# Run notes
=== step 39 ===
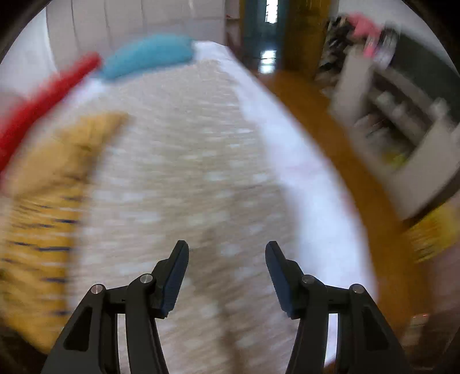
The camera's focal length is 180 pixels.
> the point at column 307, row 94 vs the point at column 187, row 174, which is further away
The point at column 307, row 94.
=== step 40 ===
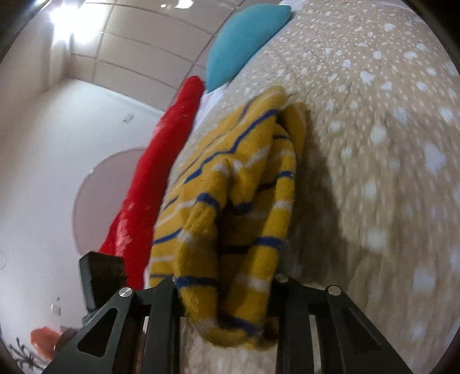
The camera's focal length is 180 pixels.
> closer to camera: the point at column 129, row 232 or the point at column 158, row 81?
The point at column 129, row 232.
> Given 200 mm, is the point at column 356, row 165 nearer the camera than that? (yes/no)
Yes.
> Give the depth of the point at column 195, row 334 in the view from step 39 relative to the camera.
~118 mm.
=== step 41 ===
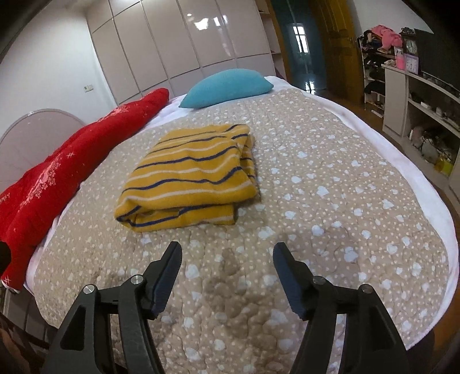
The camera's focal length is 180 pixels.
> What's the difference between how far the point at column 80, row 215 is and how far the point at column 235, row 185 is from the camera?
~160 mm.
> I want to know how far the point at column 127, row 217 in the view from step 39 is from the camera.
~171 mm.
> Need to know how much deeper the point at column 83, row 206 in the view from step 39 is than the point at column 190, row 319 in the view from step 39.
~52 mm.
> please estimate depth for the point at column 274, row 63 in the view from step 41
~1788 mm.
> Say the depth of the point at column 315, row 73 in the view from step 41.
~2244 mm.
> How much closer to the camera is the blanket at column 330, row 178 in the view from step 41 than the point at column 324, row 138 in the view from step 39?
946 mm.
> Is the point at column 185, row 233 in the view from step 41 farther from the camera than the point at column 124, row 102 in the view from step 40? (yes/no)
No.
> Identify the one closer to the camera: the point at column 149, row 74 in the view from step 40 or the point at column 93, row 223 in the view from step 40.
The point at column 93, row 223 in the view from step 40.
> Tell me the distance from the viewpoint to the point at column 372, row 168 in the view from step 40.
~83 mm.
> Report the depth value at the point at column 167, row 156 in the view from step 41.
~265 mm.
